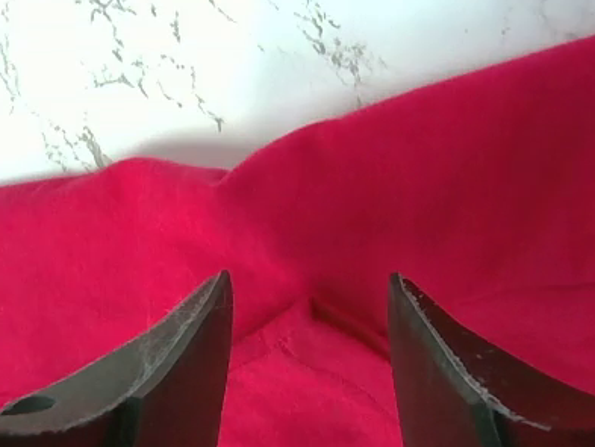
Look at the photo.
As seen in the photo, which lies farther from the camera: the spot at (232, 52) or the spot at (380, 123)?
spot at (232, 52)

What's the z-distance of the spot at (262, 293) from the camera? Measure in inches. Number only.
6.9

Estimate the real-world distance between the spot at (117, 184) and the spot at (311, 202). Measure in inches. Number only.
2.9

Pick the nearer of the spot at (311, 202) and the spot at (117, 184).
spot at (311, 202)

